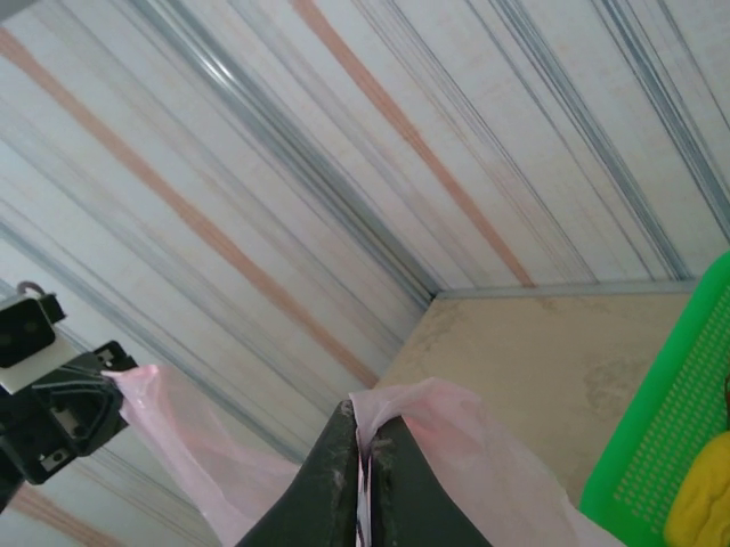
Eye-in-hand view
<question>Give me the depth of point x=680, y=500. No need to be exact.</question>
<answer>roughly 15 inches</answer>
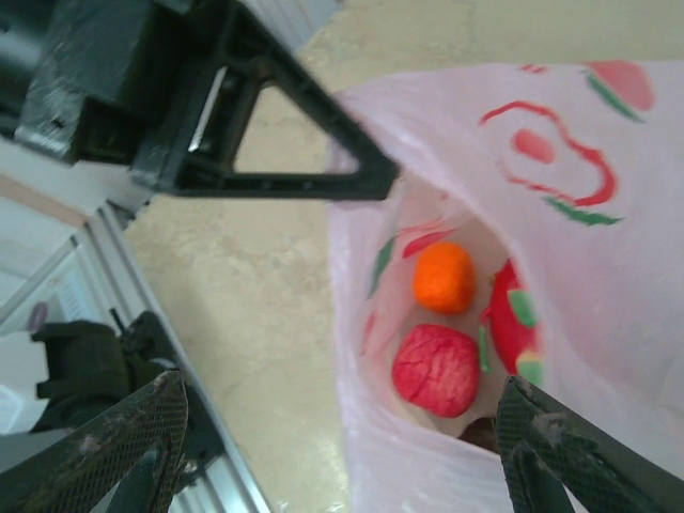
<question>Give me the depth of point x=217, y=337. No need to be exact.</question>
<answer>roughly 18 inches</answer>
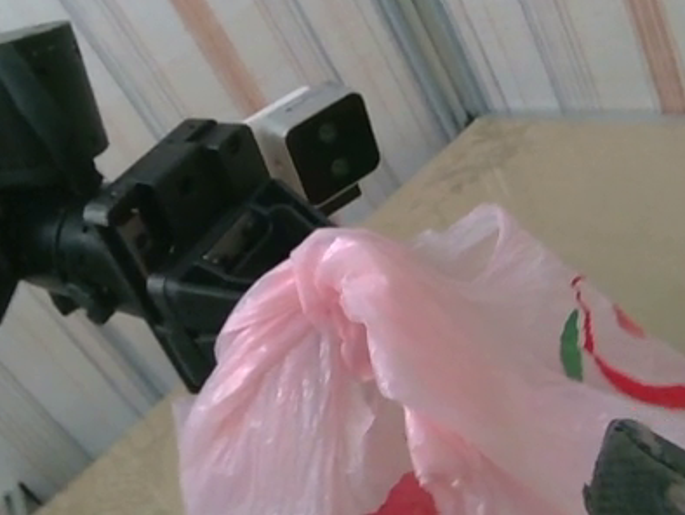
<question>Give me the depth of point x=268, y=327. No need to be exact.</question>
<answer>roughly 8 inches</answer>
